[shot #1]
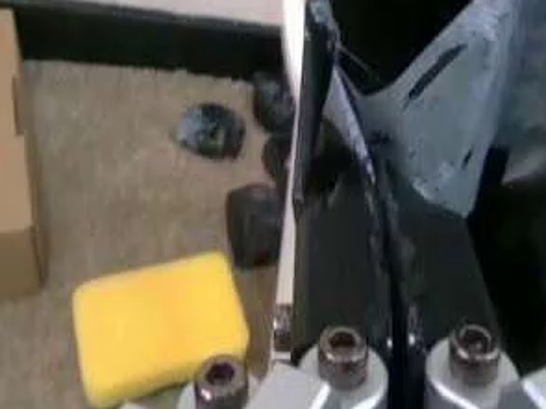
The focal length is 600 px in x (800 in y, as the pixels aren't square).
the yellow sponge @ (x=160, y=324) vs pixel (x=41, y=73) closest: The yellow sponge @ (x=160, y=324)
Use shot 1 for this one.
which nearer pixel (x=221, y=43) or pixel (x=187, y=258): Pixel (x=187, y=258)
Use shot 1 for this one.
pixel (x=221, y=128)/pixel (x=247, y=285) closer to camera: Pixel (x=247, y=285)
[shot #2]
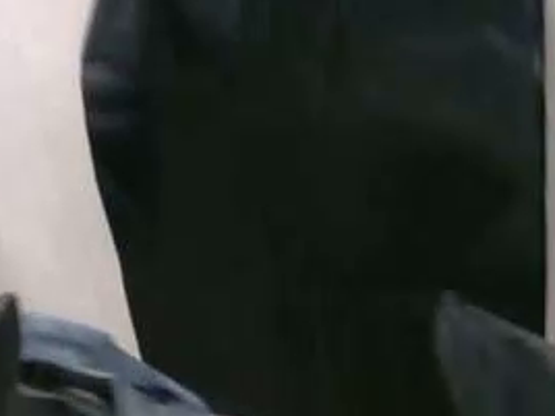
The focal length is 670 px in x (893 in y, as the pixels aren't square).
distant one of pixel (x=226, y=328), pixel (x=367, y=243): Pixel (x=226, y=328)
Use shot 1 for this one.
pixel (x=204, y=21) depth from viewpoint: 22.3 inches
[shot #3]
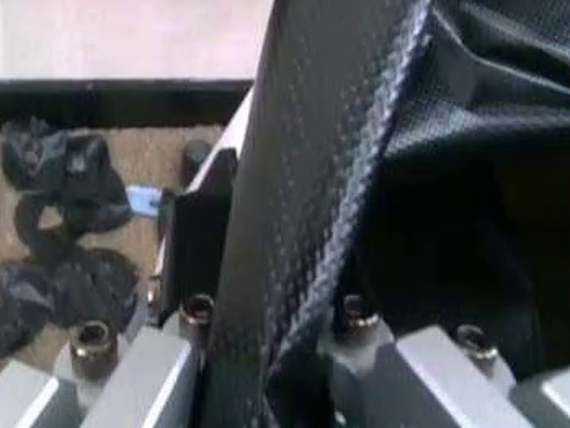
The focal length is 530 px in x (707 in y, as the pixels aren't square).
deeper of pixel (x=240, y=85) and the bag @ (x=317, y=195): Pixel (x=240, y=85)
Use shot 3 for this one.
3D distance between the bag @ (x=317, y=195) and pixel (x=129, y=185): 18.3 inches
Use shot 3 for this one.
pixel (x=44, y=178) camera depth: 19.0 inches
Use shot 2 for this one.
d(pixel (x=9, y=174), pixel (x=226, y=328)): 10.7 inches
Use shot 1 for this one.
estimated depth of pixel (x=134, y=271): 17.6 inches
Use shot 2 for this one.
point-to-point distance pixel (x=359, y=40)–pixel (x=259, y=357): 7.6 inches
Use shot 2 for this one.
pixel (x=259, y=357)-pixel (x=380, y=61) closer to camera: Pixel (x=380, y=61)
